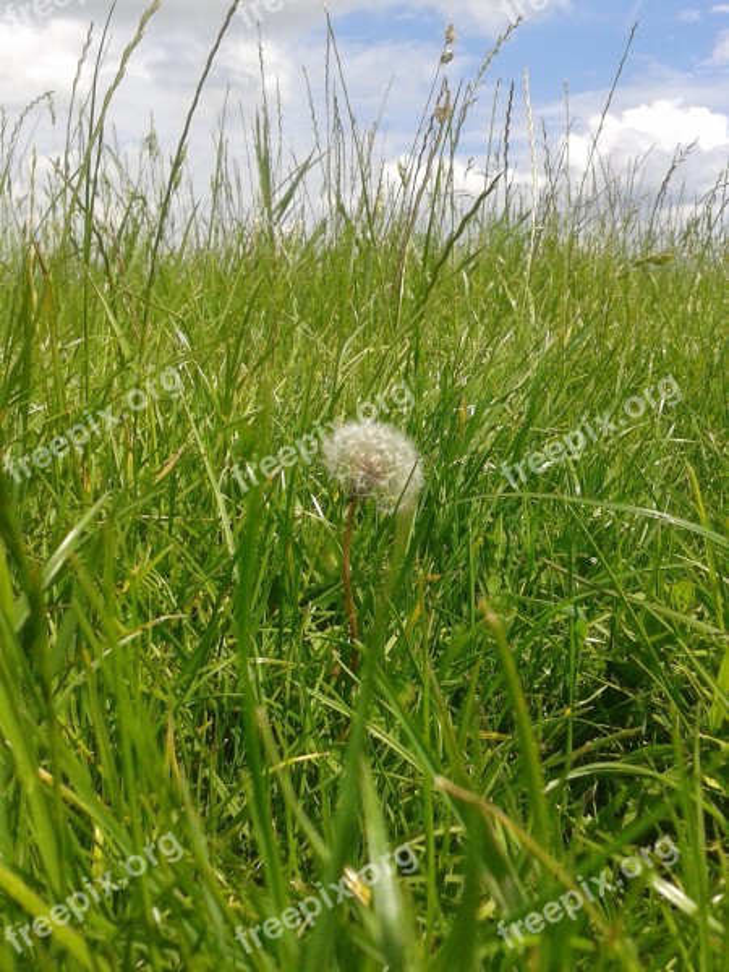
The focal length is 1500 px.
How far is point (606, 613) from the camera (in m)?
0.705
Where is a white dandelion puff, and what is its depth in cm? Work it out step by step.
Position in the image: (375, 464)
Opposite edges: (332, 434), (418, 491)
Size in pixels = sqrt((418 - 332)^2 + (491 - 434)^2) = 103 px
Actual size: about 4.6 cm
Depth = focal length * actual size / size in pixels = 1500 * 4.6 / 103 = 67.0 cm
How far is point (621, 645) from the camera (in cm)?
69.3
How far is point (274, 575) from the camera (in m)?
0.669
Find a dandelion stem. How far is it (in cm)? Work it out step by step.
Position in the image: (349, 575)
Opposite edges: (350, 498), (353, 666)
Size in pixels = sqrt((353 - 350)^2 + (666 - 498)^2) = 168 px
Actual size: about 7.0 cm
Depth = focal length * actual size / size in pixels = 1500 * 7.0 / 168 = 62.5 cm
